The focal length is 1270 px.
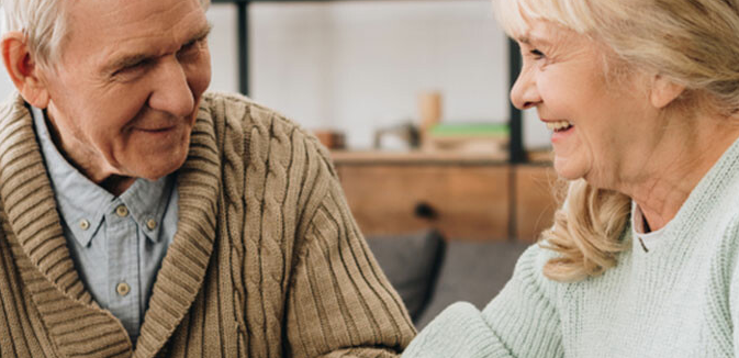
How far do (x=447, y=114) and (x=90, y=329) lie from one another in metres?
2.65

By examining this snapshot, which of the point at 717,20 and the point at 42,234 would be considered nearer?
the point at 717,20

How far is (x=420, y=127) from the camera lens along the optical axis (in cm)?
392

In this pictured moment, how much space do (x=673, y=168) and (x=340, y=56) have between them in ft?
9.52

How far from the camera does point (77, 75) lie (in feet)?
4.75

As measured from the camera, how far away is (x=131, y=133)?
1.48 metres

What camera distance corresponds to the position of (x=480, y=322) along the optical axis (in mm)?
1481

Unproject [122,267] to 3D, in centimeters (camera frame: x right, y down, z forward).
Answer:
(-30, 11, 154)

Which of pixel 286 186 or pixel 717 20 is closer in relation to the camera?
pixel 717 20

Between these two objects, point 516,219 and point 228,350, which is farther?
point 516,219

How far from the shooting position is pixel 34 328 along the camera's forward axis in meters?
1.50

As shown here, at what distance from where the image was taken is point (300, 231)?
5.30ft

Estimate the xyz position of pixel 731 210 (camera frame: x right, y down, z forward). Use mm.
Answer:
(337, 29, 1183)

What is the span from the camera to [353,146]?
4130 mm

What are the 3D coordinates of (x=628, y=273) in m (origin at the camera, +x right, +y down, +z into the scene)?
(0.28, 0.10, 1.35)

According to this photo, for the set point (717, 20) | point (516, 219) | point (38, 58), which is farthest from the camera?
point (516, 219)

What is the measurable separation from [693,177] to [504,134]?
2.33 meters

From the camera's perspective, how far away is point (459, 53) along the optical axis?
13.2 ft

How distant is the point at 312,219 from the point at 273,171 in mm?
78

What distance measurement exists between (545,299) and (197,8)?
519mm

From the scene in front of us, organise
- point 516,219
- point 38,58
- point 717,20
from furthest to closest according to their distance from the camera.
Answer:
point 516,219 → point 38,58 → point 717,20

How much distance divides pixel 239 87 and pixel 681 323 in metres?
2.89

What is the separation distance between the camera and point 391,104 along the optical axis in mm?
4100
